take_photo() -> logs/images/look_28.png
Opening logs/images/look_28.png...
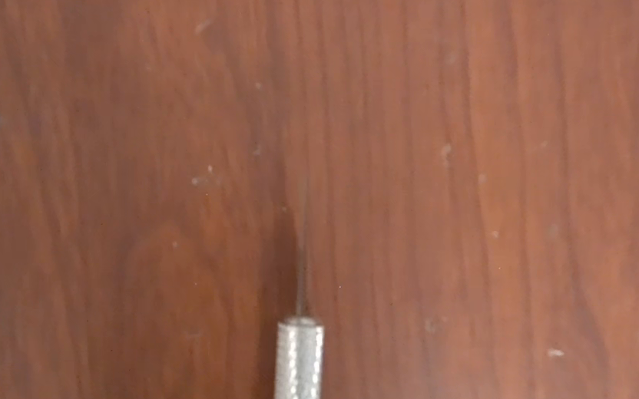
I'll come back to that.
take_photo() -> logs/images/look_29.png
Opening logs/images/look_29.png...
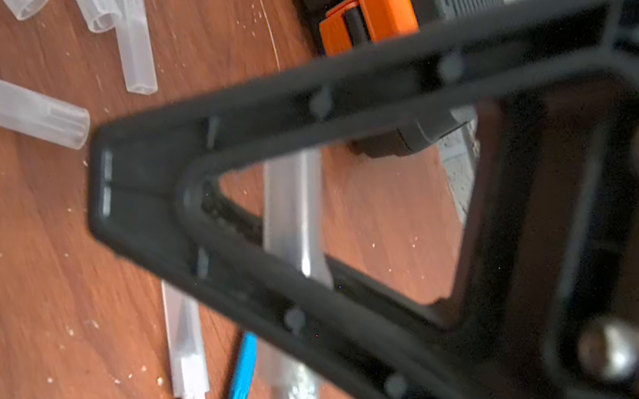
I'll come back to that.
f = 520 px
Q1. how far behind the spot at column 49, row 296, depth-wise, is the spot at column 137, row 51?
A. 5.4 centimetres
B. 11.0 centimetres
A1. A. 5.4 centimetres

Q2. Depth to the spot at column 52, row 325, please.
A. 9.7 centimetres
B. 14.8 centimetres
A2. B. 14.8 centimetres

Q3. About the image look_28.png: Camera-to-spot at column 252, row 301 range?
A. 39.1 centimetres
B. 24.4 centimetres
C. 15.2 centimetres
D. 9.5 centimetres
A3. D. 9.5 centimetres

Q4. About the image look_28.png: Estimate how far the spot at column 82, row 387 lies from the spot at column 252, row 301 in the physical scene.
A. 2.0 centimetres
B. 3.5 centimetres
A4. B. 3.5 centimetres

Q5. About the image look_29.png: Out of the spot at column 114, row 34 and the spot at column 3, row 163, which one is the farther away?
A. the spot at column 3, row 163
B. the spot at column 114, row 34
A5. B. the spot at column 114, row 34

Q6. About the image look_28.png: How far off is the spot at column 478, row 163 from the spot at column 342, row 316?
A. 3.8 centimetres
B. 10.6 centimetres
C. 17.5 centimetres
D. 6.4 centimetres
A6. A. 3.8 centimetres

